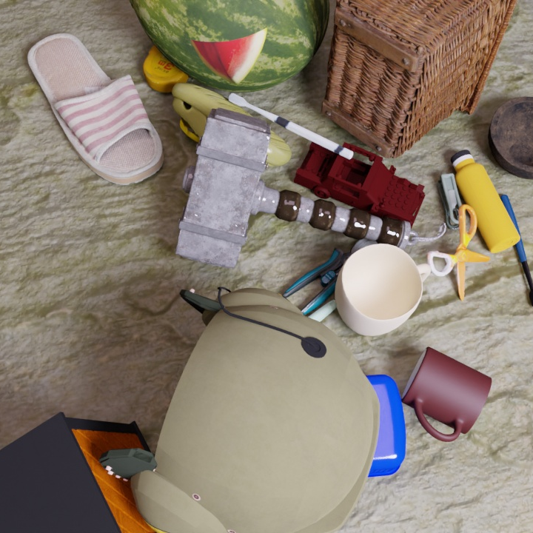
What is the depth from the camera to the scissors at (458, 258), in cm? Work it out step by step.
Edge pixels: (474, 210), (432, 272)
Physical size across the line of sight: about 9.5 cm
Apparent size = sqrt((474 - 432)^2 + (272 - 210)^2) = 75 px
Focal length: about 680 px
Depth = focal length * physical size / apparent size = 680 * 9.5 / 75 = 86.1 cm
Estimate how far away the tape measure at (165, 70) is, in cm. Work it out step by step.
Edge pixels: (150, 49), (186, 81)
Physical size across the line of sight: about 6.9 cm
Apparent size = sqrt((186 - 150)^2 + (81 - 49)^2) = 48 px
Depth = focal length * physical size / apparent size = 680 * 6.9 / 48 = 97.8 cm
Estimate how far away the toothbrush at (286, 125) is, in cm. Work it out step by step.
Edge pixels: (228, 95), (352, 157)
Physical size across the line of sight: about 18.1 cm
Apparent size = sqrt((352 - 228)^2 + (157 - 95)^2) = 139 px
Depth = focal length * physical size / apparent size = 680 * 18.1 / 139 = 88.5 cm
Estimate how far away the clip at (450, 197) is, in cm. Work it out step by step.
Edge pixels: (446, 173), (457, 228)
Physical size across the line of sight: about 7.6 cm
Apparent size = sqrt((457 - 446)^2 + (228 - 173)^2) = 56 px
Depth = focal length * physical size / apparent size = 680 * 7.6 / 56 = 92.3 cm
